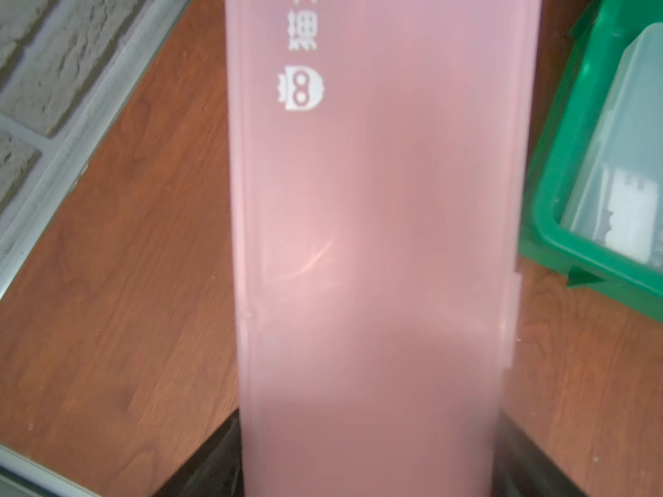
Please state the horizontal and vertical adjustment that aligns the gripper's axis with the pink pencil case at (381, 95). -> You'd move 0.4 cm to the right and 9.0 cm up.
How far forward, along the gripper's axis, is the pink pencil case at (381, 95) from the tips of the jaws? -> Around 1.3 cm to go.
